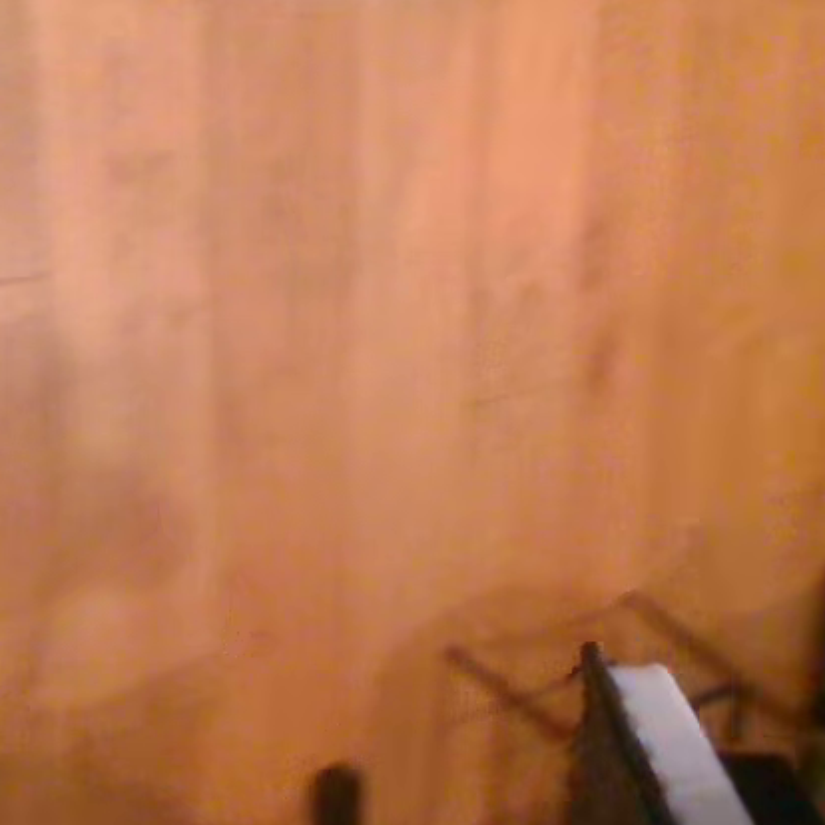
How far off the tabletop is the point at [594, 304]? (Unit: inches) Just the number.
0.0
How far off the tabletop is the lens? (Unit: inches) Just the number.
14.0
